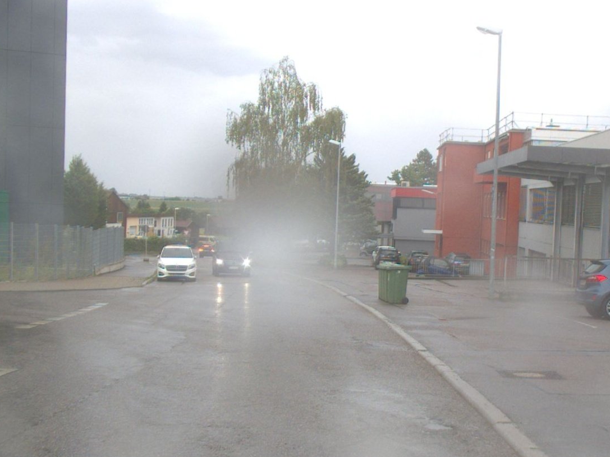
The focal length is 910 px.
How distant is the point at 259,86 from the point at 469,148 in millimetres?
16783

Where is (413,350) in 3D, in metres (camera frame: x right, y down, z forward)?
(1.71, 1.84, 14.15)

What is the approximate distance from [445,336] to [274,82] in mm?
52728

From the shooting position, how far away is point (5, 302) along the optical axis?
26.2m

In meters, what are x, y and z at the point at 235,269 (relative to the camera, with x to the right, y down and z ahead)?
(-3.68, 2.08, 48.77)

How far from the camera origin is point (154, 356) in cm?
1335

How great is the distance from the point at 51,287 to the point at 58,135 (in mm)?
22160

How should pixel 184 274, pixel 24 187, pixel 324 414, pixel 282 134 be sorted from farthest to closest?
pixel 282 134
pixel 24 187
pixel 184 274
pixel 324 414

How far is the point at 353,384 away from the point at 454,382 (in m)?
1.20

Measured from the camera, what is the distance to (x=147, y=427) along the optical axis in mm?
8066

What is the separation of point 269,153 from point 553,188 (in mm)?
23268

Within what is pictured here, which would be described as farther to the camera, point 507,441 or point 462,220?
point 462,220

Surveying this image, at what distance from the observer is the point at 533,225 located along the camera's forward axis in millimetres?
51731

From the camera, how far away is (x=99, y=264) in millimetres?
44497

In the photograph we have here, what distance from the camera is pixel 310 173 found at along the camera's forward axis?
6702 cm

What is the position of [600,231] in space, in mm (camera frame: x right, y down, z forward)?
(12257, 131, 36835)

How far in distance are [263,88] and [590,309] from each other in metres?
46.6

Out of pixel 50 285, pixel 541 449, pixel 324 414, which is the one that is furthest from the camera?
pixel 50 285

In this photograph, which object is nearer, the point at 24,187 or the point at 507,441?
the point at 507,441

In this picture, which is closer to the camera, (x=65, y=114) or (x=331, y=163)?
(x=65, y=114)

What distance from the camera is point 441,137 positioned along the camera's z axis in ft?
252

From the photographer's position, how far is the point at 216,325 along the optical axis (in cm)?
1865

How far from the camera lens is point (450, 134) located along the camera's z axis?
69843mm
